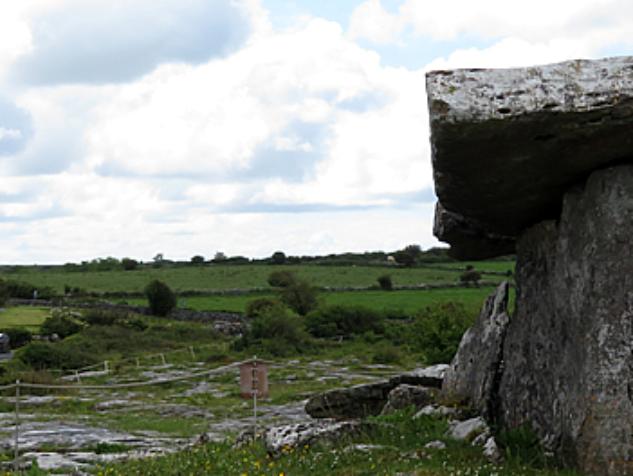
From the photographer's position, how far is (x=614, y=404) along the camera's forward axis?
1140 centimetres

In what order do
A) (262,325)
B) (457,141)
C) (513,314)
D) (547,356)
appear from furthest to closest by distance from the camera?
(262,325) > (513,314) > (547,356) > (457,141)

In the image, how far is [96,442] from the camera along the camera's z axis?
24.9m

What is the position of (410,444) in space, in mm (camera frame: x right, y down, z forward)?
(1441, 3115, 13854)

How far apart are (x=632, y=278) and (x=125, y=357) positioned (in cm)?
4226

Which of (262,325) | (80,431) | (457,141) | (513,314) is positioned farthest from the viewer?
(262,325)

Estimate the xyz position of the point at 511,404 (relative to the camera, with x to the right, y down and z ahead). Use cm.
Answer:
(304, 260, 1407)

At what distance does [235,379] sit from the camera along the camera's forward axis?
4234 cm

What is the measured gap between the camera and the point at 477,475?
1170cm

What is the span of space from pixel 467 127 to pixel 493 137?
52 centimetres

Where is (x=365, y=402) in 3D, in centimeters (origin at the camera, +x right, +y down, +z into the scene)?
(104, 340, 1897)

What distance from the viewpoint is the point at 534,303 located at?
14202 millimetres

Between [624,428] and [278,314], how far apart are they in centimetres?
5003

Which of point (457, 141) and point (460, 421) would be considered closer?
point (457, 141)

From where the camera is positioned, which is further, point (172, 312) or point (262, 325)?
point (172, 312)

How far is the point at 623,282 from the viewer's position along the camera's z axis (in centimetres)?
1164

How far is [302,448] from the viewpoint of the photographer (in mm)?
14562

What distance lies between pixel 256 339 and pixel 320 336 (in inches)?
296

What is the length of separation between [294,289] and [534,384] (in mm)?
62389

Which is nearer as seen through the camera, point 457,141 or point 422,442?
point 457,141

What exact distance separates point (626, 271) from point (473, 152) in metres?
2.59

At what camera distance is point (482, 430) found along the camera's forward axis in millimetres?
13878

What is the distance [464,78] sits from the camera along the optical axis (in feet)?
35.1
